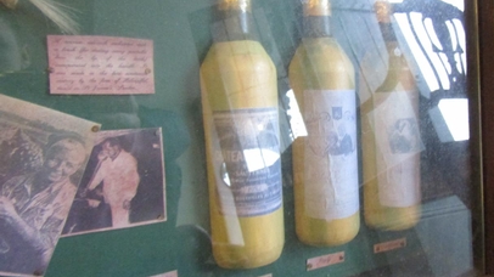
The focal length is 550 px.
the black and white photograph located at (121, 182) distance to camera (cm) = 29
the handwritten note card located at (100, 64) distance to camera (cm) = 28
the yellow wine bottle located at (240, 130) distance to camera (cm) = 29
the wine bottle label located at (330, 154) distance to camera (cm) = 31
